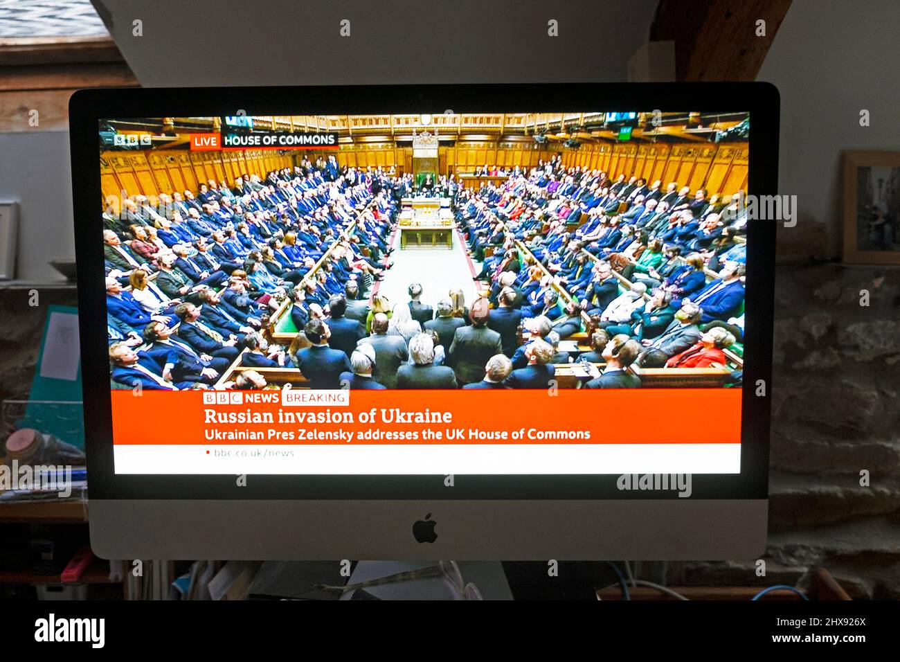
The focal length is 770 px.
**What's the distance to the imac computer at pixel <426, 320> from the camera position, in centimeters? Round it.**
71 centimeters.

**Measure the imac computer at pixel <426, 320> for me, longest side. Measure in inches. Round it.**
25 inches.

